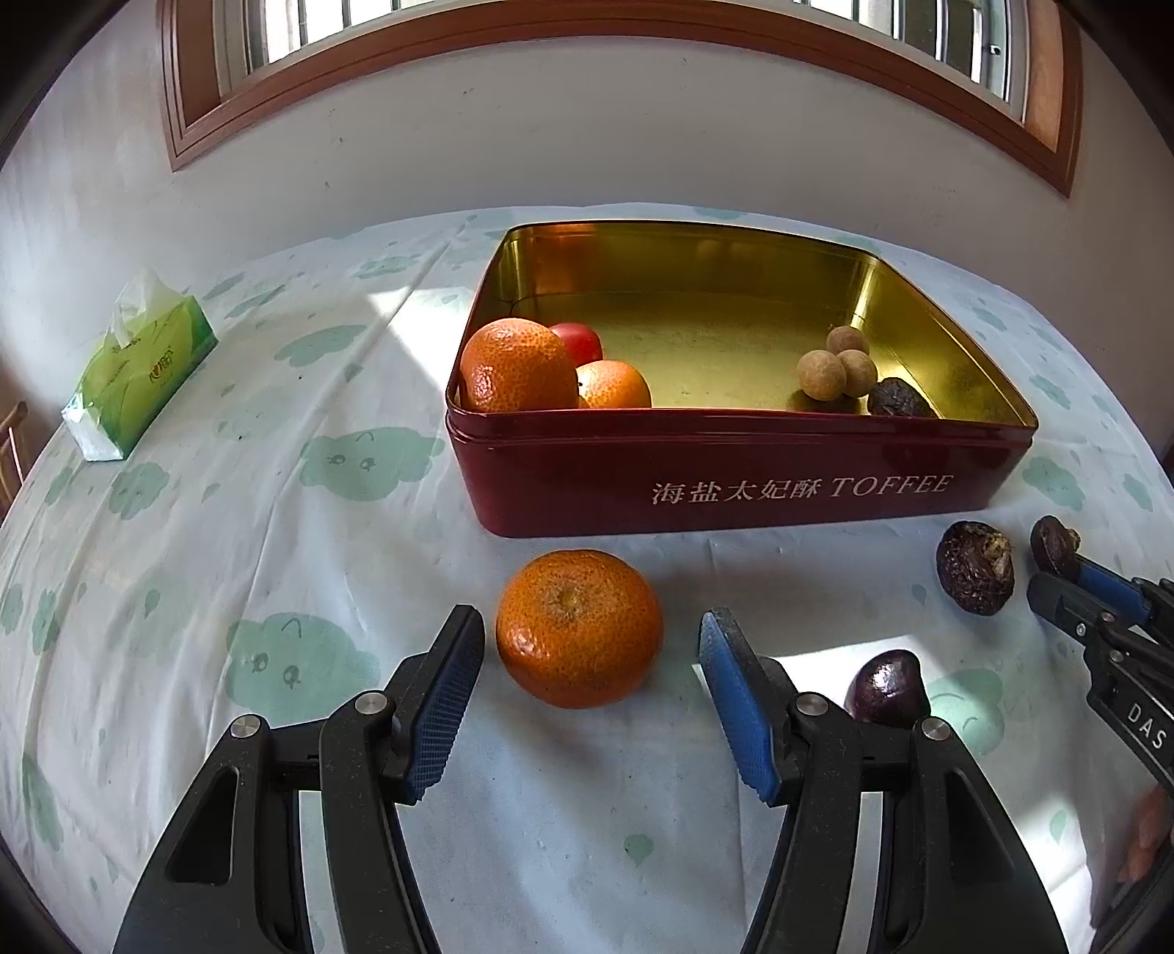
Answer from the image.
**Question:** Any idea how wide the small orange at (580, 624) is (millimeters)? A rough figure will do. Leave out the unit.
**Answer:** 41

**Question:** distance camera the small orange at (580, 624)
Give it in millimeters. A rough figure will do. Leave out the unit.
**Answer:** 98

